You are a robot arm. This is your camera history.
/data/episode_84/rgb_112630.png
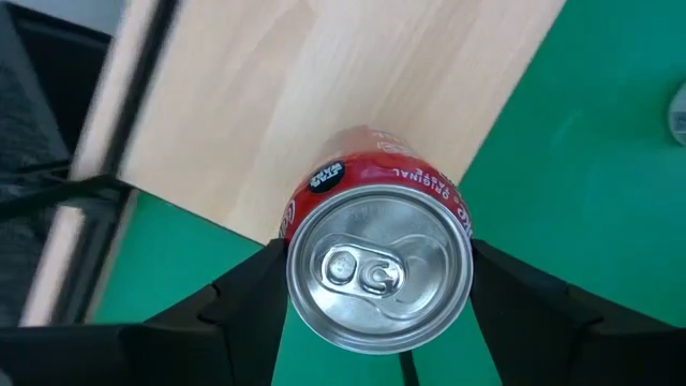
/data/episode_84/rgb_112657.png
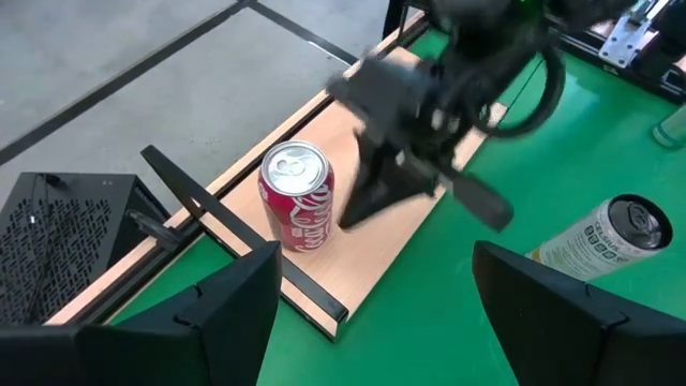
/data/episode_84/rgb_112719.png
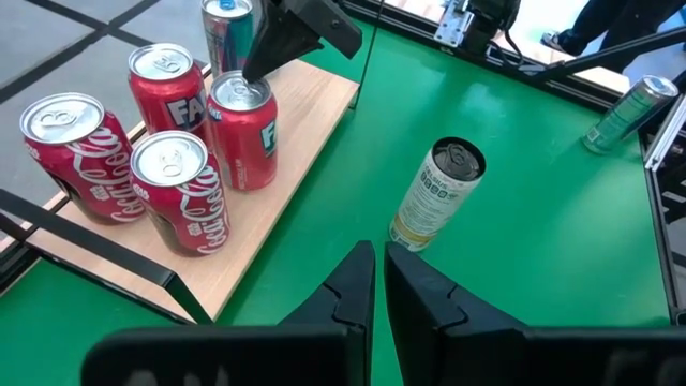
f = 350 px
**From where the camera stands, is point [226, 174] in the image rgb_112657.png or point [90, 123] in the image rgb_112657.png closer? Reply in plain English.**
Going with point [226, 174] in the image rgb_112657.png.

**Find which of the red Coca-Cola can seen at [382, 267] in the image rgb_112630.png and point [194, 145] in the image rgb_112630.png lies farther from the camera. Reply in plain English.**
Point [194, 145] in the image rgb_112630.png is deeper.

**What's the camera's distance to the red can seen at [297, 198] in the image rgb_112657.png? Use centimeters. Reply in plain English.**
About 29 centimeters from the camera.

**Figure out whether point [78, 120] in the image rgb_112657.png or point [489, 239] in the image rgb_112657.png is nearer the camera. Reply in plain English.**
Point [489, 239] in the image rgb_112657.png is nearer the lens.

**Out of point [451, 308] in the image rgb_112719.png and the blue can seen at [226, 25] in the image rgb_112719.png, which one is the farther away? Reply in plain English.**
I'd go with the blue can seen at [226, 25] in the image rgb_112719.png.

